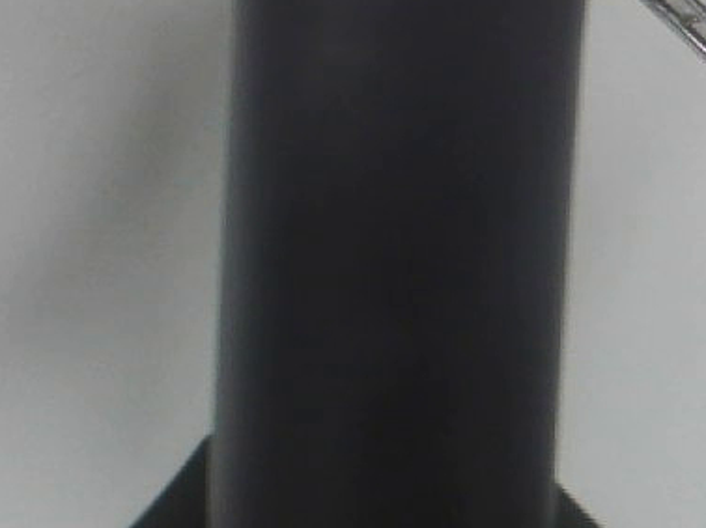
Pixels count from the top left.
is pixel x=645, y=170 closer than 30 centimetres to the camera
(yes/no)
Yes

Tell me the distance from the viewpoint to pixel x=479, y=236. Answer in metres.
0.078 metres from the camera.

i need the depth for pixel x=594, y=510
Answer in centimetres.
Around 26.5 centimetres.

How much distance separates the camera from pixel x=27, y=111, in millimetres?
178 millimetres from the camera.

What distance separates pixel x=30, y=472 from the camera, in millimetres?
Close to 196 millimetres.

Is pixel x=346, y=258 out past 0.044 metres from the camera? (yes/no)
Yes

